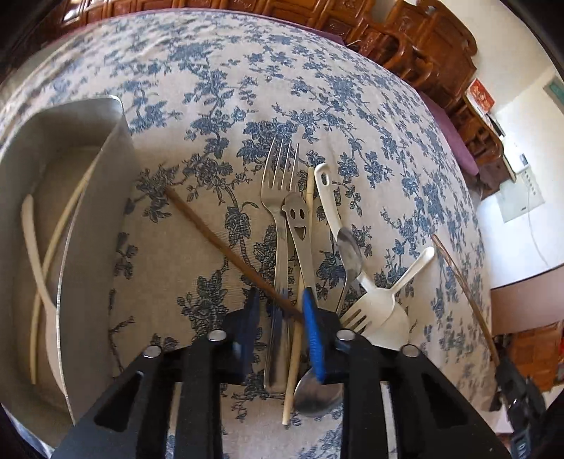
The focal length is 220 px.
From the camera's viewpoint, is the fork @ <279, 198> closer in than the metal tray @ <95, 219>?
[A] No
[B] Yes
[A] No
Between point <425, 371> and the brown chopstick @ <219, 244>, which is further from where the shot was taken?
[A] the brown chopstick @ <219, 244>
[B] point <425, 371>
[A] the brown chopstick @ <219, 244>
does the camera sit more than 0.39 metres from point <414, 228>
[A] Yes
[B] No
[B] No
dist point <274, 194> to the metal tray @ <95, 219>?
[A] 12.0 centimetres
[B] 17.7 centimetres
[A] 12.0 centimetres
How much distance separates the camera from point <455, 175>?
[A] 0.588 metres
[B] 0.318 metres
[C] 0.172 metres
[B] 0.318 metres
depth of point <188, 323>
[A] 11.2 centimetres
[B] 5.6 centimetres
[A] 11.2 centimetres
